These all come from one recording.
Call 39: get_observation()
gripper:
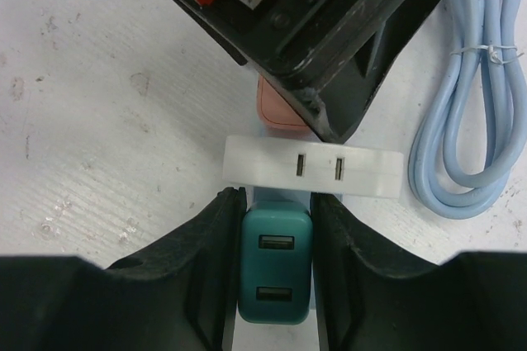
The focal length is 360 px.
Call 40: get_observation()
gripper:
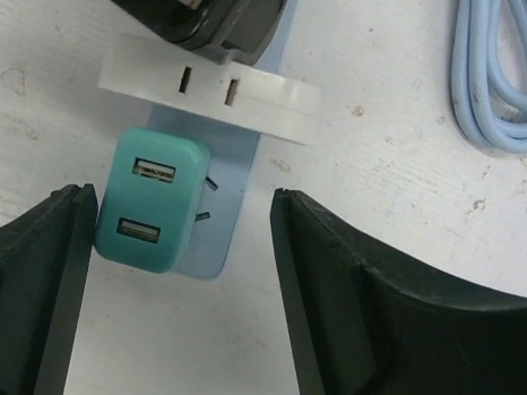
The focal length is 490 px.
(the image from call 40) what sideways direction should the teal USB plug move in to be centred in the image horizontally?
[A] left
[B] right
B
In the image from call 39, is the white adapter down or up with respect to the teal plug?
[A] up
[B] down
A
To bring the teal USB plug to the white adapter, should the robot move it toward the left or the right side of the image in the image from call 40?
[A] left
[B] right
B
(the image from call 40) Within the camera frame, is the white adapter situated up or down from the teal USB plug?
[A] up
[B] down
A
